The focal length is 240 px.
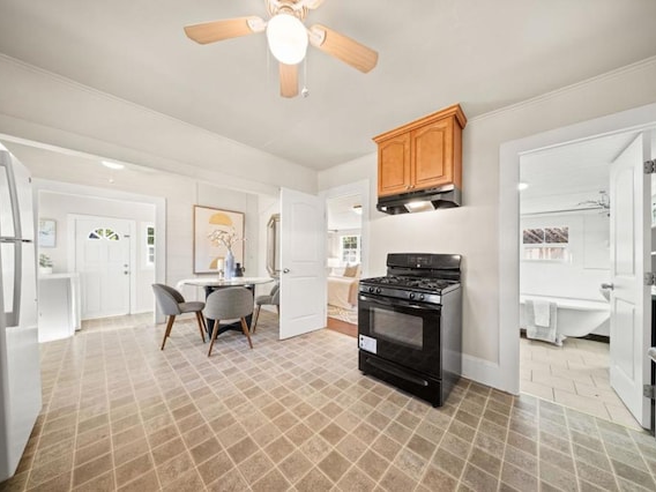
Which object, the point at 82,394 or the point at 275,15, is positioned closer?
the point at 275,15

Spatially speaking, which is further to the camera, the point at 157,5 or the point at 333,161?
the point at 333,161

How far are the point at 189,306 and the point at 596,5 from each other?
4342mm

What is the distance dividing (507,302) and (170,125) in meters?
3.58

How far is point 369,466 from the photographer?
1.30 meters

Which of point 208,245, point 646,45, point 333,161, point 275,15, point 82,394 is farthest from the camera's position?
point 208,245

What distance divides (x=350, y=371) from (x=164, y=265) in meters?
3.55

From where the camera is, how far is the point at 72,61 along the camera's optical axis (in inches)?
69.1

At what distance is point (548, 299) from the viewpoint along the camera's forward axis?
318cm

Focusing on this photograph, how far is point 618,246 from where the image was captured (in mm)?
1821

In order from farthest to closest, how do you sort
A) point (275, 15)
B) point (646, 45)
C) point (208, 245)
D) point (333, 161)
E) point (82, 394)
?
1. point (208, 245)
2. point (333, 161)
3. point (82, 394)
4. point (646, 45)
5. point (275, 15)

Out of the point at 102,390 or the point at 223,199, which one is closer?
the point at 102,390

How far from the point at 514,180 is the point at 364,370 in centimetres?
216

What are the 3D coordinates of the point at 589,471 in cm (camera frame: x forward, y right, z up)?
(121, 142, -123)

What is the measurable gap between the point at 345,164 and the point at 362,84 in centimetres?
158

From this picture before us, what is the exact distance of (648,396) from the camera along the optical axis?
4.82ft

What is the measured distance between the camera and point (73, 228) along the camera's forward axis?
3.99 metres

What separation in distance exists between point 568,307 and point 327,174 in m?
3.76

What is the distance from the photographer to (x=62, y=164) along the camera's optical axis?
11.3ft

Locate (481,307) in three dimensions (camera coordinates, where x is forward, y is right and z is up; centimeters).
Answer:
(210, 142, -57)

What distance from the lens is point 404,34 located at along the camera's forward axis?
1.38 m

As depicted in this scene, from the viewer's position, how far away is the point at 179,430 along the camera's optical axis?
5.25ft

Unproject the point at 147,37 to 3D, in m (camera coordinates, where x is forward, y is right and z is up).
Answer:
(1.52, -1.11, 1.29)
